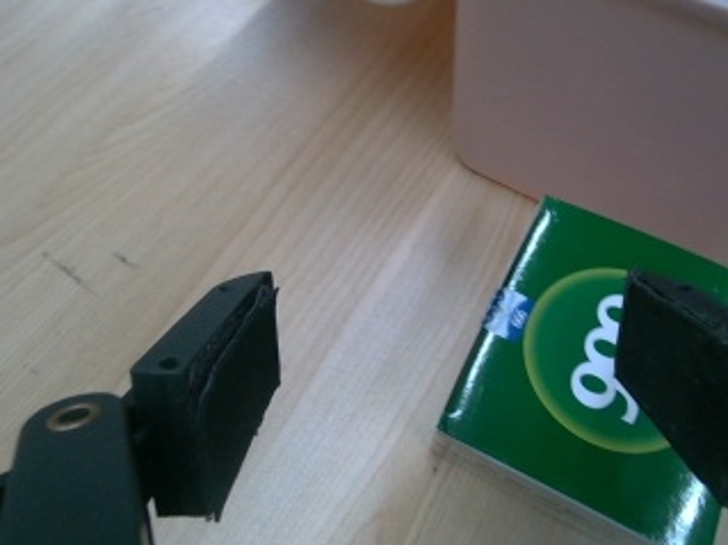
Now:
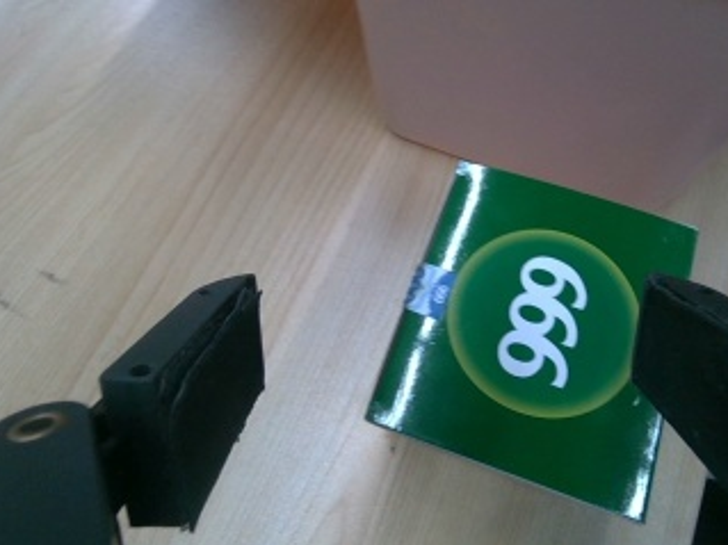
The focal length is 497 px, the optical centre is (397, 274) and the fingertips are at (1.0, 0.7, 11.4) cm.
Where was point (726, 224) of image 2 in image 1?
out of view
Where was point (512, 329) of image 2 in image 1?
[586, 361]
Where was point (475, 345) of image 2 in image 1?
[550, 372]
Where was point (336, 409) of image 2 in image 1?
[383, 422]
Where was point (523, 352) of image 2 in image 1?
[596, 384]
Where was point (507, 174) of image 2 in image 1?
[588, 213]
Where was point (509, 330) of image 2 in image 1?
[583, 361]
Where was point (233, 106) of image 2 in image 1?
[313, 121]
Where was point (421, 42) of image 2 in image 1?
[511, 83]
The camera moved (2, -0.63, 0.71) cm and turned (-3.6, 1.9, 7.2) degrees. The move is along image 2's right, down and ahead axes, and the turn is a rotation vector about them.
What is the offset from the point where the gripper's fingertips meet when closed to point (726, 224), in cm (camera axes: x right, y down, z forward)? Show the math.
In image 1: out of view, so can't triangulate
Estimated depth ≈ 22.9 cm
Right of the camera = (x - centre x) × depth / focal length = (726 - 397) × 22.9 / 497 = 15.2 cm
Down from the camera = (y - centre y) × depth / focal length = (224 - 274) × 22.9 / 497 = -2.3 cm
From the fingertips = (right, down, depth) - fingertips = (15.2, -2.3, 22.9) - (1.0, 0.7, 11.4) = (14.2, -3.0, 11.5) cm
Between the fingers? no
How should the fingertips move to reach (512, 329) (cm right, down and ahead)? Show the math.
In image 1: (586, 361)
Lens distortion: small
Without the rotation = (586, 361) rotated by (3.6, -1.9, -7.2) degrees = (573, 306)
Disparity in x = 573 - 512 = 61 px
Pixels from centre = 573 - 397 = 176 px
Depth = (focal length × move right - pixels from centre × move ahead) / disparity = (497 × 2 - 176 × 0.71) / 61 = (994 - 124.96) / 61 = 869.04 / 61 = 14.2 cm
Right of the camera = (x - centre x) × depth / focal length = (512 - 397) × 14.2 / 497 = 3.3 cm
Down from the camera = (y - centre y) × depth / focal length = (329 - 274) × 14.2 / 497 = 1.6 cm
From the fingertips = (right, down, depth) - fingertips = (3.3, 1.6, 14.2) - (1.0, 0.7, 11.4) = (2.3, 0.9, 2.8) cm
Between the fingers? no
